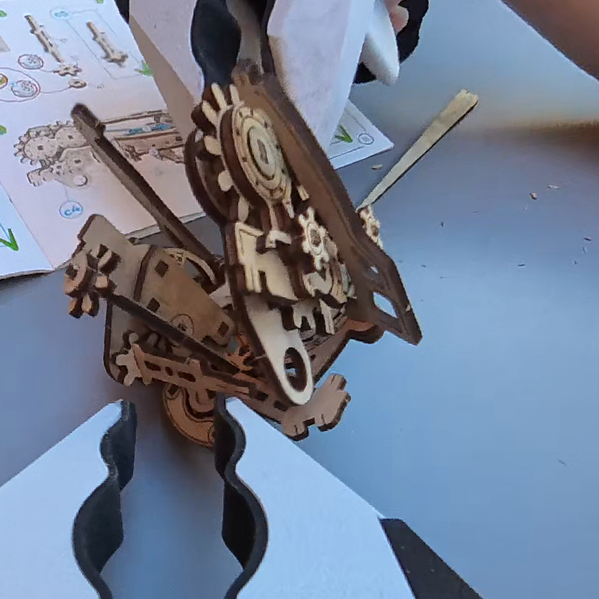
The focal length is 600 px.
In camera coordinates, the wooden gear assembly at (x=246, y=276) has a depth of 11cm.
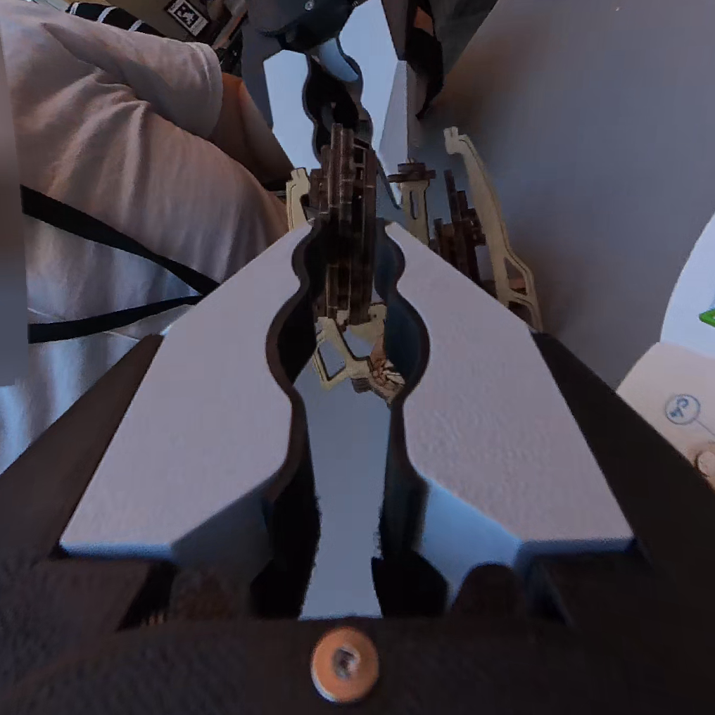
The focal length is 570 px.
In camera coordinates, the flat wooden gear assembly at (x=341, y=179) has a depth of 13cm.
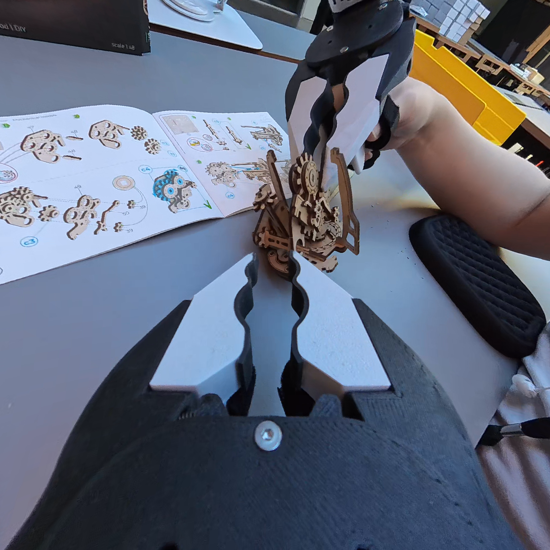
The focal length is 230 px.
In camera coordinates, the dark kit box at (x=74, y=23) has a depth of 23cm.
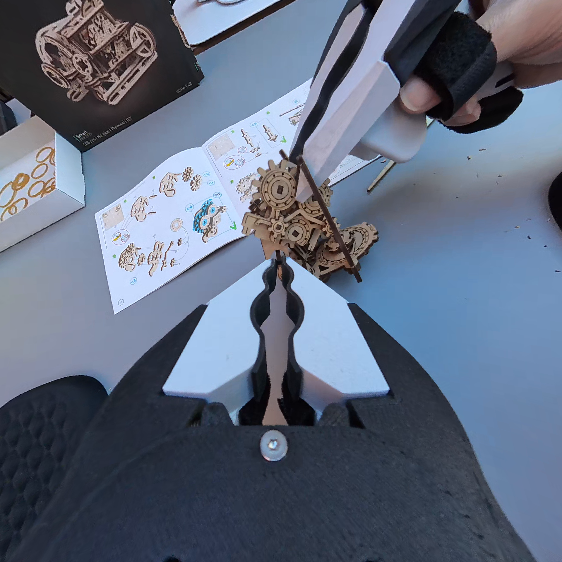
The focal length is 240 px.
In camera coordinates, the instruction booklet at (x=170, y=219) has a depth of 25cm.
